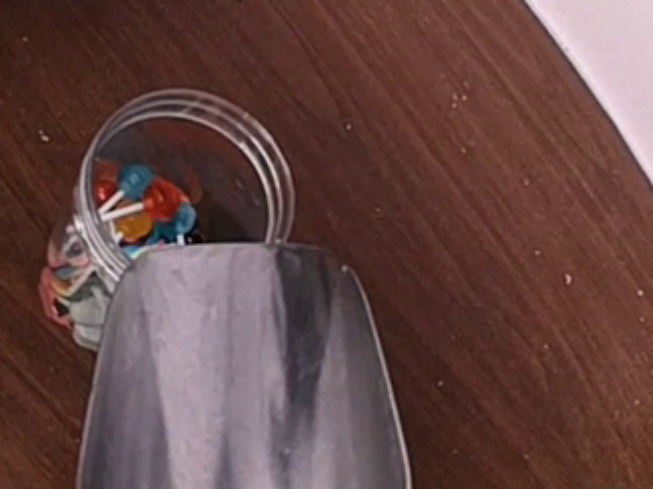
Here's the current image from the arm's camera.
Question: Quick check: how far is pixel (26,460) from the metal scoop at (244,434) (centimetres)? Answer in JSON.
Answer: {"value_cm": 17.8}

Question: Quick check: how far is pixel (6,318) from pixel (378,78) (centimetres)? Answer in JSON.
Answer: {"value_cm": 25.2}

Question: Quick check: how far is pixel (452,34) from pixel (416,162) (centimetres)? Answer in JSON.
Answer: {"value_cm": 11.5}

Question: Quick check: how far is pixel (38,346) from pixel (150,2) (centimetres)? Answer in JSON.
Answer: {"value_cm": 19.0}

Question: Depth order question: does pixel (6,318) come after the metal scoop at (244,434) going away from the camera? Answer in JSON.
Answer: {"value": true}

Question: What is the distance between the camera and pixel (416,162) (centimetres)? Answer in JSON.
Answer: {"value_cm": 39.4}

